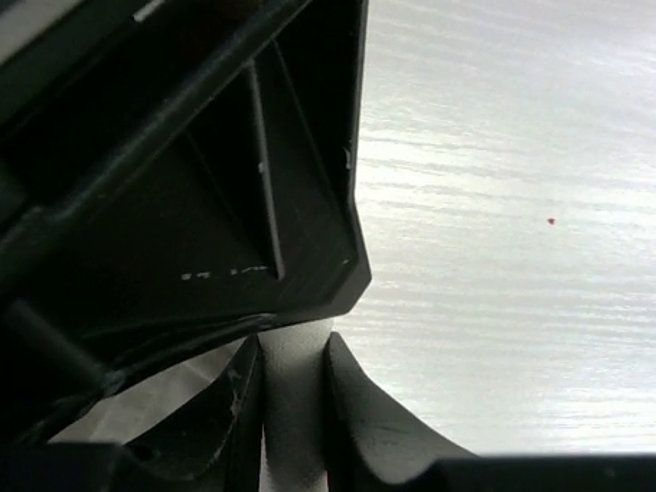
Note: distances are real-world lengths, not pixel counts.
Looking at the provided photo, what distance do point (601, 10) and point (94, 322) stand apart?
0.184m

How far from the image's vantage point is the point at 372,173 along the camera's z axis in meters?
0.165

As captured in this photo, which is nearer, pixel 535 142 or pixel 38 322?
pixel 38 322

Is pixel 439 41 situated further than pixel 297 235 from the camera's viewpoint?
Yes

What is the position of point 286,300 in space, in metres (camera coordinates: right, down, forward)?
(-0.008, 0.010, 0.105)

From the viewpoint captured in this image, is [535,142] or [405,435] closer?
[405,435]

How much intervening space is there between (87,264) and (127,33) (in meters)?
0.028

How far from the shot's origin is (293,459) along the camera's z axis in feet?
0.495

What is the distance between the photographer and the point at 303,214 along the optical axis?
104 mm

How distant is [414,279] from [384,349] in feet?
0.074

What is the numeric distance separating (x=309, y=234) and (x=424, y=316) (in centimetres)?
7.4

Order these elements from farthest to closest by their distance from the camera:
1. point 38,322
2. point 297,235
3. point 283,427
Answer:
1. point 283,427
2. point 297,235
3. point 38,322

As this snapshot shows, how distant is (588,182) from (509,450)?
0.089 m

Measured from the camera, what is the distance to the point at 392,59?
166 mm

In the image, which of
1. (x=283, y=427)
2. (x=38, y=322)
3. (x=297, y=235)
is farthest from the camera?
(x=283, y=427)

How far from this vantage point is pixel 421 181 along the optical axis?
169 mm

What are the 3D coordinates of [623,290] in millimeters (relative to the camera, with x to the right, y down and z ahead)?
(96, 15, 188)

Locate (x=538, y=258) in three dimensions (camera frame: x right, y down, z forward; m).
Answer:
(0.066, 0.004, 0.180)

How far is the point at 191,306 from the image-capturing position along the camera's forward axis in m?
0.084

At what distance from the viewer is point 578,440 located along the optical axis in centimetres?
18.5

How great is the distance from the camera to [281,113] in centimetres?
9.3

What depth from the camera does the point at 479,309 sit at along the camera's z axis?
17.4 cm
